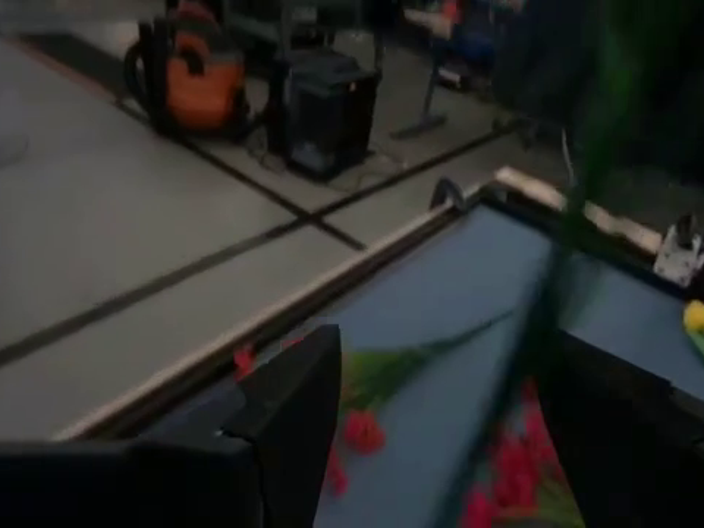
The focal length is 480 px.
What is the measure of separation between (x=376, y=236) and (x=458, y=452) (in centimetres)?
187.9

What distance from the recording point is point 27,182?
2.221 metres

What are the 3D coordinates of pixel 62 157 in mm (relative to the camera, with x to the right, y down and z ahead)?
(-1393, -514, 2440)

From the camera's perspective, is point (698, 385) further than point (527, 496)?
Yes

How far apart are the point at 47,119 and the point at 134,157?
2.027 ft

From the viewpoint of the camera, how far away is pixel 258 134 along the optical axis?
9.740ft

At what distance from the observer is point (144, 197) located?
7.441ft

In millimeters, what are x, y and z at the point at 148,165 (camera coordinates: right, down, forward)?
(-1020, -501, 2515)

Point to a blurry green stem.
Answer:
(559,264)

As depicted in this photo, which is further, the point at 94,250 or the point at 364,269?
the point at 94,250

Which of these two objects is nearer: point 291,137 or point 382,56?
point 291,137

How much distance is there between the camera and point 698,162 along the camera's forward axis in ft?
0.354

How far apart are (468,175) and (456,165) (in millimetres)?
146

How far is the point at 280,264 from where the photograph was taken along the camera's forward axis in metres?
1.993

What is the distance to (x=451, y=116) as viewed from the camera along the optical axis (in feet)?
12.388

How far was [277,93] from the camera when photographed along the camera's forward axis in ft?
8.606

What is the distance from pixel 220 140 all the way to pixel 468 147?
5.432ft

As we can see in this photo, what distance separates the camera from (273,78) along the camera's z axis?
2.616 metres
